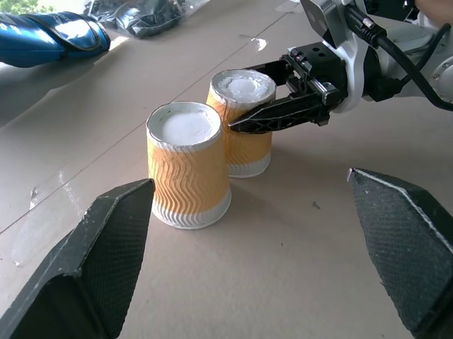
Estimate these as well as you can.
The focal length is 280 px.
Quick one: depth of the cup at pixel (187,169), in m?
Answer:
0.193
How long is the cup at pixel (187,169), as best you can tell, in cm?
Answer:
10.3
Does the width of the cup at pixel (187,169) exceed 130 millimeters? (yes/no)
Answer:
no
